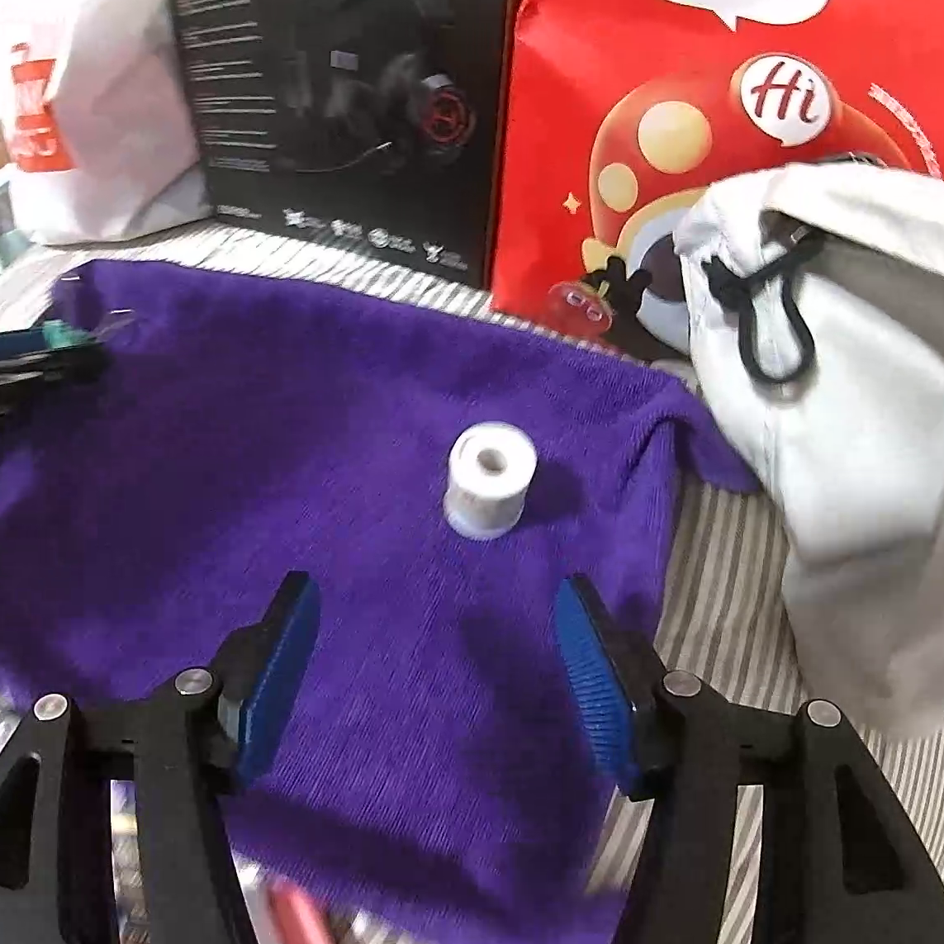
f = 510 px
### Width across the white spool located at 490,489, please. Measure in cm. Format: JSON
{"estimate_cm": 2.7}

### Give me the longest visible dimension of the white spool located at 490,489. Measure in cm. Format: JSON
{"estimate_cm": 4.3}

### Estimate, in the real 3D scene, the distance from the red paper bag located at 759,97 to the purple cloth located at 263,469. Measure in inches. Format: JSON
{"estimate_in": 9.3}

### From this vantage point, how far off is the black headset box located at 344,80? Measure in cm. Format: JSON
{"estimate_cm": 19.8}

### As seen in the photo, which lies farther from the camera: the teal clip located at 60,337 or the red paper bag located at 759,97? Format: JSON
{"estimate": "teal clip"}

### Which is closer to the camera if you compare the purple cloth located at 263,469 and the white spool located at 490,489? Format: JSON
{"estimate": "white spool"}

